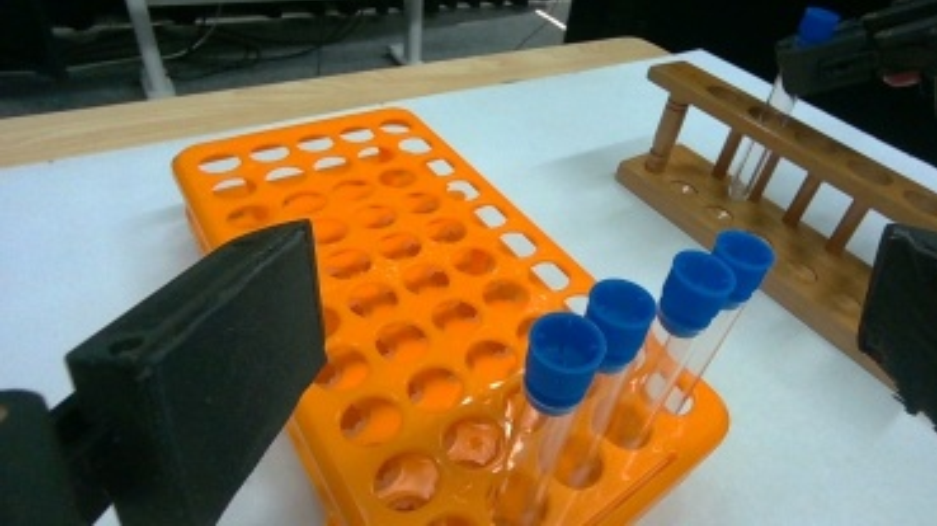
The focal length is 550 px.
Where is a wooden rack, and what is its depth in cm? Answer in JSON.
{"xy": [816, 280], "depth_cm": 31.4}
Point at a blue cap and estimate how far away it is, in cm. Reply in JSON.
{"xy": [567, 349], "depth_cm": 12.0}
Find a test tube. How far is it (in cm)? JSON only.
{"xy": [623, 308], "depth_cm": 13.0}
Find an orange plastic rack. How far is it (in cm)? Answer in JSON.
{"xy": [443, 270], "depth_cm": 22.4}
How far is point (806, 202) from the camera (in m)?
0.343
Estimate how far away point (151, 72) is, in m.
1.443
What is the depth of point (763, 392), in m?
0.264
